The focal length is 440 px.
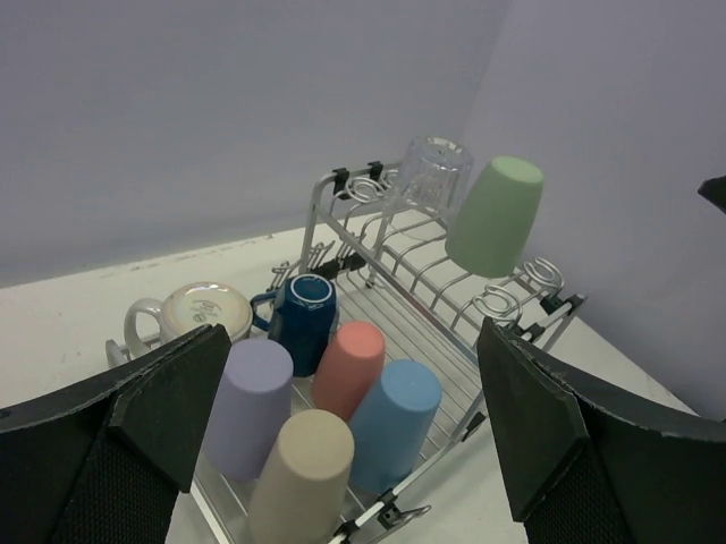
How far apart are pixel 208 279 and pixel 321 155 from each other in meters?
0.31

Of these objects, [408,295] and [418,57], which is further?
[418,57]

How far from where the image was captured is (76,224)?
0.63 meters

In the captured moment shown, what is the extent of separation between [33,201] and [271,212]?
1.207ft

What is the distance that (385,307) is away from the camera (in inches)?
28.87

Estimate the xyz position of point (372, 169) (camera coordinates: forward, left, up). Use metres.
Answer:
(0.568, -0.003, 0.136)

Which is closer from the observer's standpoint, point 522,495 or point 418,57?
point 522,495

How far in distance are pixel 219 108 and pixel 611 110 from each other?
2.193ft

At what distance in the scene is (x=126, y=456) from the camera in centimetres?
8.9

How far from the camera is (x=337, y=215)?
3.006 ft

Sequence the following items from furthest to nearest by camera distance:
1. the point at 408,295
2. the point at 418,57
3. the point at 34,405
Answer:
the point at 418,57, the point at 408,295, the point at 34,405

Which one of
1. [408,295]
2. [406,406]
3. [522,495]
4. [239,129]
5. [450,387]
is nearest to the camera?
[522,495]

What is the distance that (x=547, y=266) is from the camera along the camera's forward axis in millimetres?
475

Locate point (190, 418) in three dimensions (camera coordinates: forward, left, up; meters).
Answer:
(0.118, 0.048, -0.038)

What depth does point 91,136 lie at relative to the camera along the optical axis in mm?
570

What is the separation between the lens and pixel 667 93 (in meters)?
0.71

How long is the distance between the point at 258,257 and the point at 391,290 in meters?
0.24

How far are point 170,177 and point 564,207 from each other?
0.73 m

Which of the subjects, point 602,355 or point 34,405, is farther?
point 602,355

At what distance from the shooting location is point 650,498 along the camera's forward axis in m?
0.07

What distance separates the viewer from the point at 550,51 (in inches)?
33.07

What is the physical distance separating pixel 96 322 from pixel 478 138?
2.755 feet

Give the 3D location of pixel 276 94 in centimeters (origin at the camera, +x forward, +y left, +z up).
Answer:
(69.1, 14.7, 28.4)
